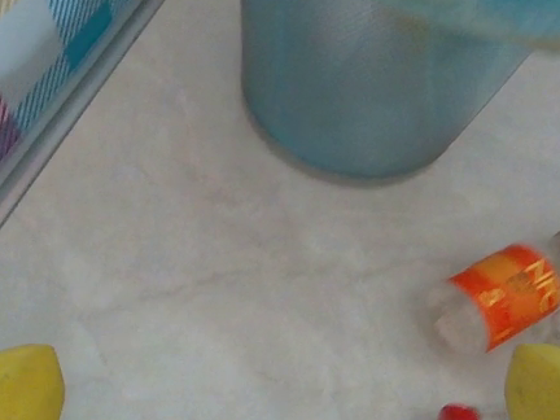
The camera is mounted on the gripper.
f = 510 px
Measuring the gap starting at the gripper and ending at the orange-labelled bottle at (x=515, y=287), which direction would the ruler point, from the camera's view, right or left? right
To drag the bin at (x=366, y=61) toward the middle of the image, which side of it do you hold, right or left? left
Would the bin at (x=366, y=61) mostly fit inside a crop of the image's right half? yes
